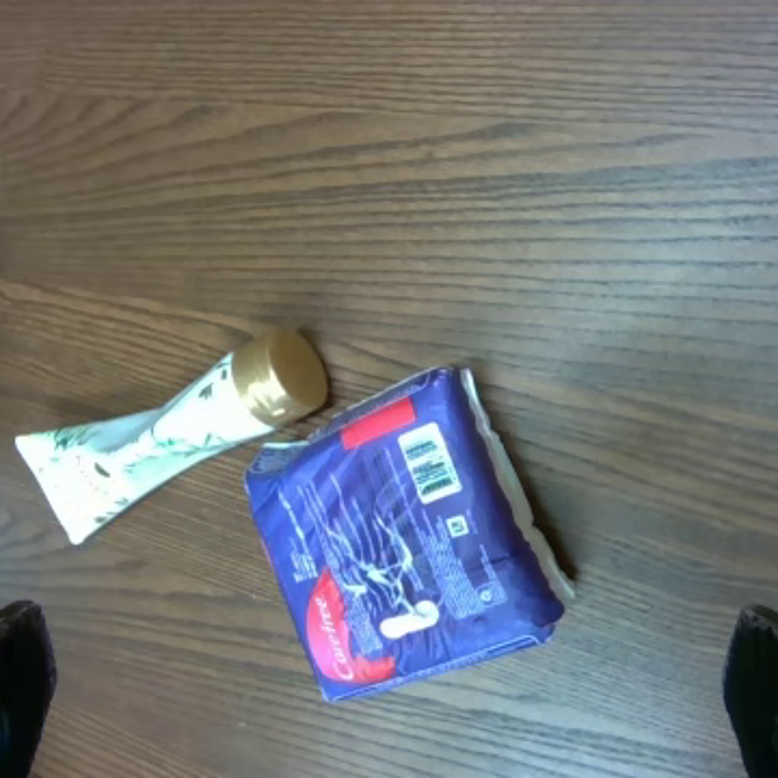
Set the gripper width for the purple pack: how wide is it? Give it in millimetres. I'd estimate 125 mm.
Depth of the purple pack from the viewer? Give it in millimetres. Around 314 mm.
